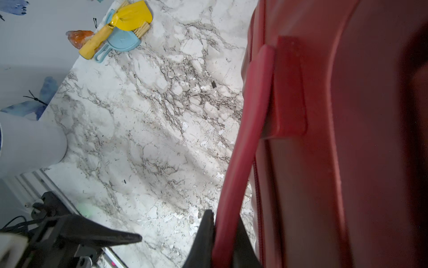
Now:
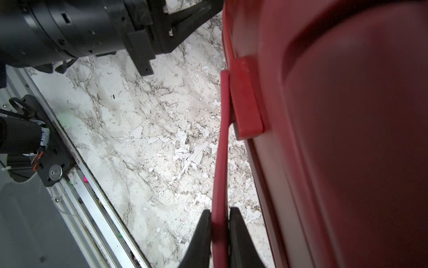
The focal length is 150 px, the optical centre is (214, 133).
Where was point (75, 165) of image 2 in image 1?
[102, 252]
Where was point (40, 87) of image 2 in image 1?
[55, 180]
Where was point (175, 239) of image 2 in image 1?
out of view
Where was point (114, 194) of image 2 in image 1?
out of view
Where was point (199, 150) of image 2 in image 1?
hidden
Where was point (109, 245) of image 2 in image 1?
out of view
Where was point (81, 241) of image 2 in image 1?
out of view
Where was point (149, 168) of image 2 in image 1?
[169, 245]
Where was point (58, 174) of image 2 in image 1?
[88, 265]
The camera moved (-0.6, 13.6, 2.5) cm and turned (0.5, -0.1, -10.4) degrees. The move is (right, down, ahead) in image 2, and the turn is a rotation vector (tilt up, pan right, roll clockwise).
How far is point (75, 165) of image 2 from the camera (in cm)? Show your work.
Same point in image 1: (102, 252)
Lens distortion: small, but non-square pixels can throw off triangulation
Depth ≈ 30.0 cm
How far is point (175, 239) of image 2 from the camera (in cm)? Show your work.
Same point in image 1: out of view, so can't triangulate
Depth ≈ 25.9 cm
